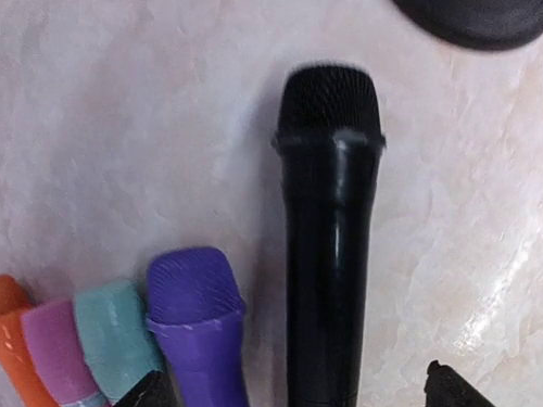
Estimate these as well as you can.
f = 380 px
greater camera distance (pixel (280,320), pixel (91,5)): Pixel (91,5).
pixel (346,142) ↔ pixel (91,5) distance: 215 millimeters.
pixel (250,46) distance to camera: 201 millimeters.
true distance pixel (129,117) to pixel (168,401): 173 millimeters.
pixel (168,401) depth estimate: 96 millimeters.
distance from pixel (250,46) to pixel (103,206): 130 millimeters.
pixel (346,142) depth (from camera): 144 millimeters.
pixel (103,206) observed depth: 224 millimeters.
